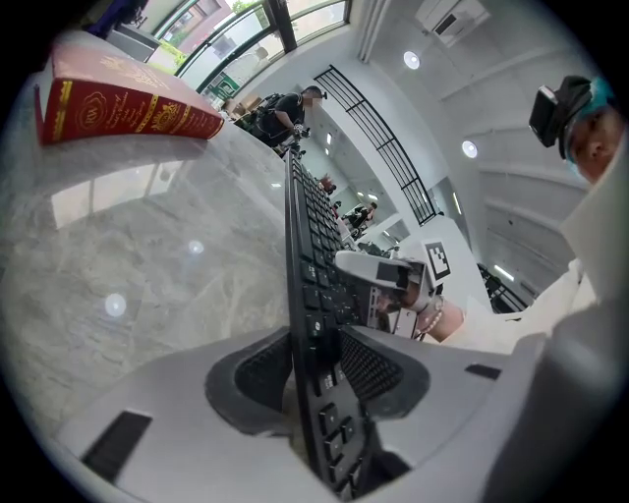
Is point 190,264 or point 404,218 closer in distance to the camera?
point 190,264

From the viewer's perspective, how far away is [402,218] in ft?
16.117

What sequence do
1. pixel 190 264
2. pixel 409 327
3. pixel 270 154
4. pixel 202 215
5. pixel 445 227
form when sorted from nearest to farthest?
1. pixel 190 264
2. pixel 202 215
3. pixel 409 327
4. pixel 270 154
5. pixel 445 227

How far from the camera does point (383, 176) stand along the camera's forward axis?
4.342 m

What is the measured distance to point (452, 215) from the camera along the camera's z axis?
528.7cm

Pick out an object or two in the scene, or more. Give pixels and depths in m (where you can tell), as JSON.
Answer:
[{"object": "black railing", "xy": [384, 147], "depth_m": 4.060}, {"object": "red book", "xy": [129, 103]}]

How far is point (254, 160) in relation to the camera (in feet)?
1.172

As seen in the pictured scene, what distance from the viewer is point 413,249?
0.625ft

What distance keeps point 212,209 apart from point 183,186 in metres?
0.040

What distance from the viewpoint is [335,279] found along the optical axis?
0.509 feet

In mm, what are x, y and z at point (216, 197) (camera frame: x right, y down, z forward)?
(-116, -68, 149)

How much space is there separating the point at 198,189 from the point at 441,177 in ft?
23.559

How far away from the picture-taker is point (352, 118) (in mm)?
3592

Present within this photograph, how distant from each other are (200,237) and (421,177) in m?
6.552

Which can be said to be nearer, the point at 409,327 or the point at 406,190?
the point at 409,327

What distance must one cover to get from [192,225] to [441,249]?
31.2 cm

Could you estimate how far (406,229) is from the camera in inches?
201.98

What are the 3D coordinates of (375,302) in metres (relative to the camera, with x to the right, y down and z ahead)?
(0.084, 0.065, 0.198)
